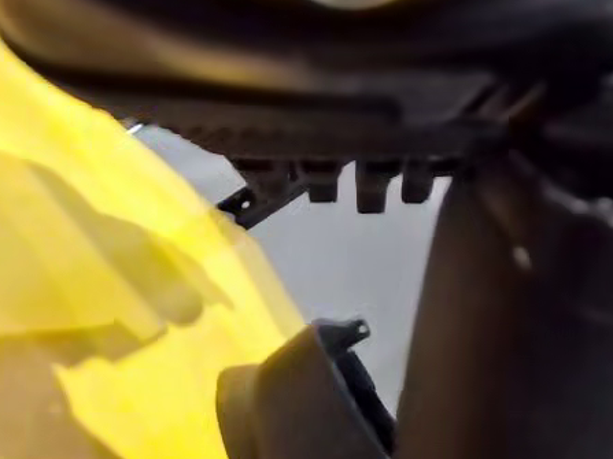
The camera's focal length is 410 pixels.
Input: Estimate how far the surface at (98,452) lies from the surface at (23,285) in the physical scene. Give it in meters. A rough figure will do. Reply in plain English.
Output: ~0.05 meters
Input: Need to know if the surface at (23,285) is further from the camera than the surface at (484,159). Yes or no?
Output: yes
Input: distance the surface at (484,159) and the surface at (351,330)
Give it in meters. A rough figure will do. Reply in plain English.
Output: I get 0.11 meters.
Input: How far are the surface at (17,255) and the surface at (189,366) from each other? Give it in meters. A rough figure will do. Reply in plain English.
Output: Close to 0.07 meters.
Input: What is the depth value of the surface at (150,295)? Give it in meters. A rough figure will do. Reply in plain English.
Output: I'd say 0.17 meters.
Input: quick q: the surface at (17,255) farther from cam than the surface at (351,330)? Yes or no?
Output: no
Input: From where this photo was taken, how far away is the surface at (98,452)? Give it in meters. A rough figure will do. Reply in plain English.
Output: I'd estimate 0.11 meters.
